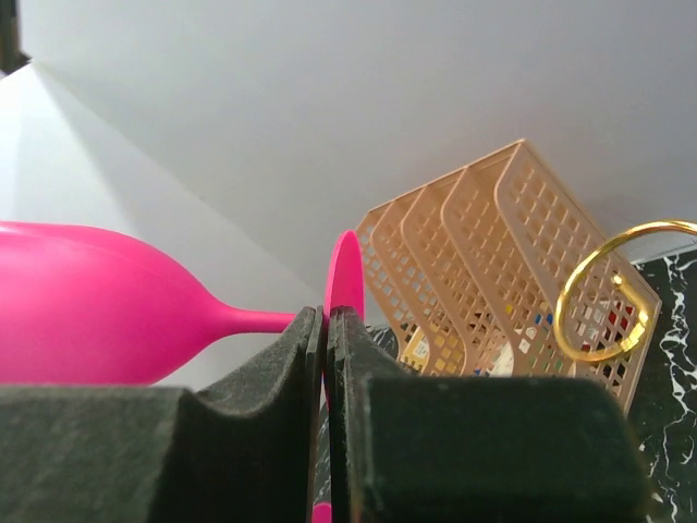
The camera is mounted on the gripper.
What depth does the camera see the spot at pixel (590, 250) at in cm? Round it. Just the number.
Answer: 46
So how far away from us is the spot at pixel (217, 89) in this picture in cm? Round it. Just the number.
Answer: 74
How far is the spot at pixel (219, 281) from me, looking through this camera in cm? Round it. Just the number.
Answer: 98
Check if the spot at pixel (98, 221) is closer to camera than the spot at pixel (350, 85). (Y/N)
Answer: N
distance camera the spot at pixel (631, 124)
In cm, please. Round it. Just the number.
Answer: 48
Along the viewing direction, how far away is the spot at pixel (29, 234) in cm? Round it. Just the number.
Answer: 16
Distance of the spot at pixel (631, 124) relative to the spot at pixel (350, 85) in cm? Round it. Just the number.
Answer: 36
